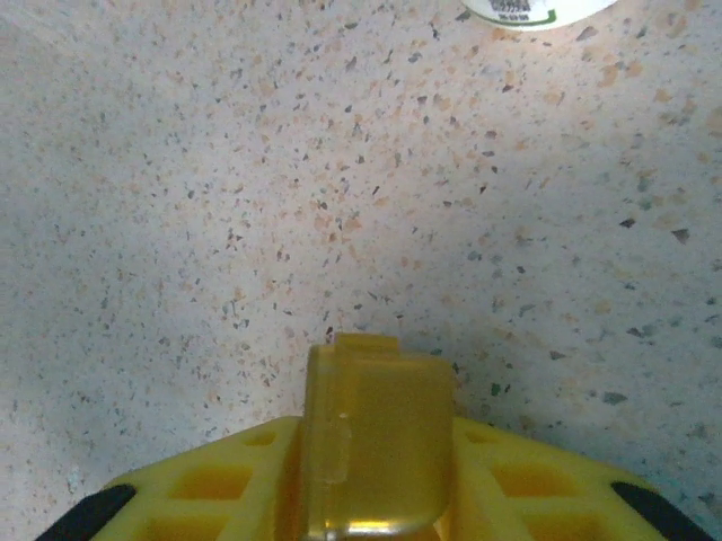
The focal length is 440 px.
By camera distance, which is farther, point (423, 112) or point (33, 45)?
point (33, 45)

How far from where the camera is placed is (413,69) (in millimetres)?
110

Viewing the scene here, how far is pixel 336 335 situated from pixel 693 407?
64mm

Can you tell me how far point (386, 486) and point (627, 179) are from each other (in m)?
0.070

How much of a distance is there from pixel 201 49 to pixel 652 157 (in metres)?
0.151

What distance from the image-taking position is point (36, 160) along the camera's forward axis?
0.228 metres

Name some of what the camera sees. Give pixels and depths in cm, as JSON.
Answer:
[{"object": "yellow-amber pill", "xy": [384, 383], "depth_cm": 7.0}]

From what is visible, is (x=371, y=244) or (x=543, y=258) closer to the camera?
(x=543, y=258)

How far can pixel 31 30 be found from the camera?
0.252m

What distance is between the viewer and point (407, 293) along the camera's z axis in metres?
0.104

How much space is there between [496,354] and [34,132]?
0.265 m

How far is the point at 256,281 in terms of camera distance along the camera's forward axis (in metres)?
0.131

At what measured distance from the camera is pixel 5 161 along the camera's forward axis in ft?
0.824

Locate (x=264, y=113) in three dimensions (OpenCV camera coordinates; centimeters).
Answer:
(-3.1, -5.1, 13.8)

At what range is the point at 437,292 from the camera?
100mm

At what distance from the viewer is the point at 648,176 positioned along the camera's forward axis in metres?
0.080

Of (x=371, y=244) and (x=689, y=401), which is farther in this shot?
(x=371, y=244)

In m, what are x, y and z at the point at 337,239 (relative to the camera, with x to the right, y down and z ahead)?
(-0.007, -0.009, 0.117)
